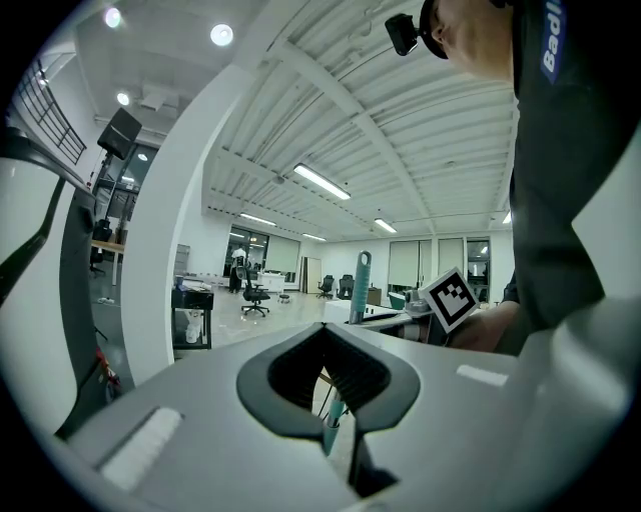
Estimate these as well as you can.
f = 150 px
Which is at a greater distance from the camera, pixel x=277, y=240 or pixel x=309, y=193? Pixel x=277, y=240
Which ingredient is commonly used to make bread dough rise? Yeast
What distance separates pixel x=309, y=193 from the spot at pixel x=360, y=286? 328 cm
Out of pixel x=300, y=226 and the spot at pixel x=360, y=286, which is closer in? The spot at pixel x=360, y=286
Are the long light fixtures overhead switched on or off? The long light fixtures overhead are switched on.
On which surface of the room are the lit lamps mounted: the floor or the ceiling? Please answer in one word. Ceiling
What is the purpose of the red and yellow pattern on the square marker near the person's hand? The pattern on the square marker is black and white, not red and yellow.
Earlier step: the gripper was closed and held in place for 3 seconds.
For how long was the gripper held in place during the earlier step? The gripper was held in place for 3 seconds.
